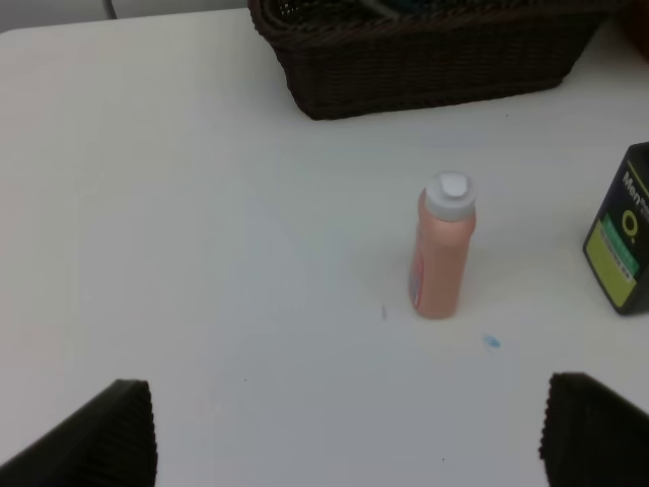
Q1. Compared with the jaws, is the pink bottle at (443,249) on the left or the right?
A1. right

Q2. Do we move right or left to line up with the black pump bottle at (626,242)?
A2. right

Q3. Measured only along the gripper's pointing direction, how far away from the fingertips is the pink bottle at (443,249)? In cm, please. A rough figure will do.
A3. 23 centimetres

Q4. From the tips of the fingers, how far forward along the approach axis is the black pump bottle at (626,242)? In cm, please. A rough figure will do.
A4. 25 centimetres

